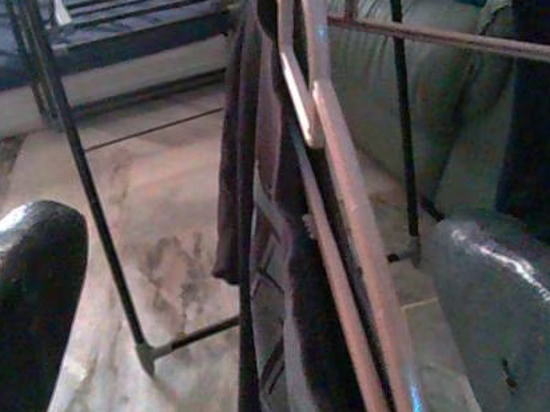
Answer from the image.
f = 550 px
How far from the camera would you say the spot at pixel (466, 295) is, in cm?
The camera is 8.9 cm from the spot at pixel (466, 295).

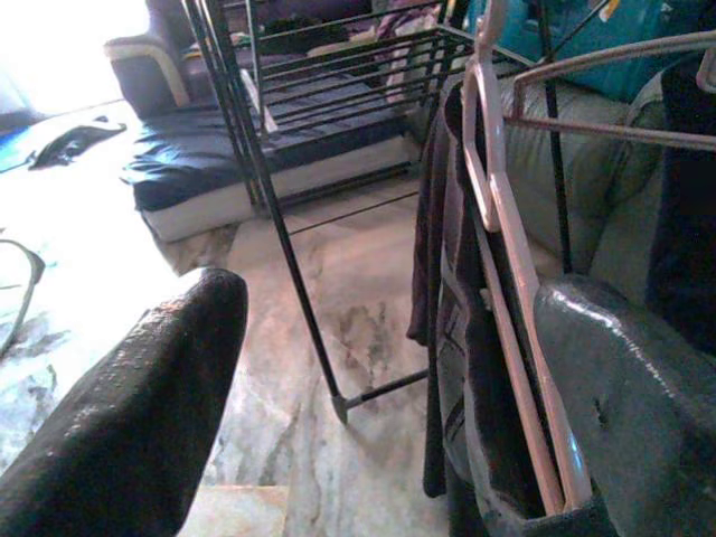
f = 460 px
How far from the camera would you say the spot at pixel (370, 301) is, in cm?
The camera is 111.2 cm from the spot at pixel (370, 301).

